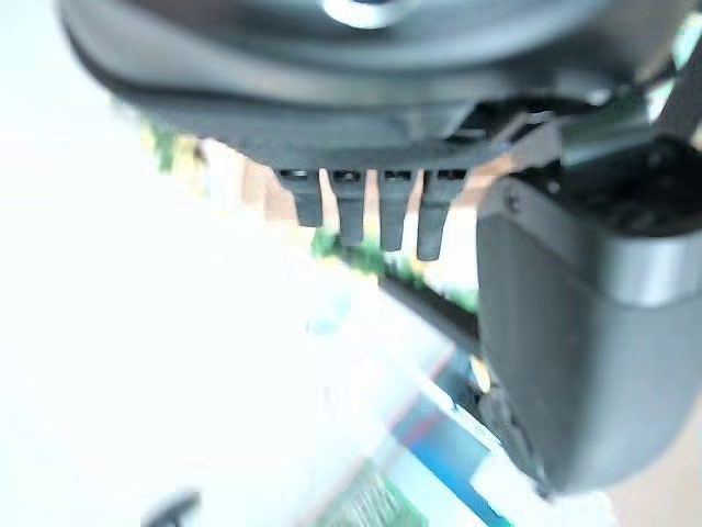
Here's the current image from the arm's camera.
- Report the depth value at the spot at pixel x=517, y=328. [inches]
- 2.9 in
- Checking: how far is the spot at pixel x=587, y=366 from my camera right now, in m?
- 0.057 m
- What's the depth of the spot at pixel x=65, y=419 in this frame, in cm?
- 72.4 cm
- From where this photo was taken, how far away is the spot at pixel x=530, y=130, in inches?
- 2.3 in
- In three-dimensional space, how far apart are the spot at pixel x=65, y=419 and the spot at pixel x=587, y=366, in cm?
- 101.2 cm
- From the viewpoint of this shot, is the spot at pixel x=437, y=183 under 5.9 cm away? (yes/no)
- no
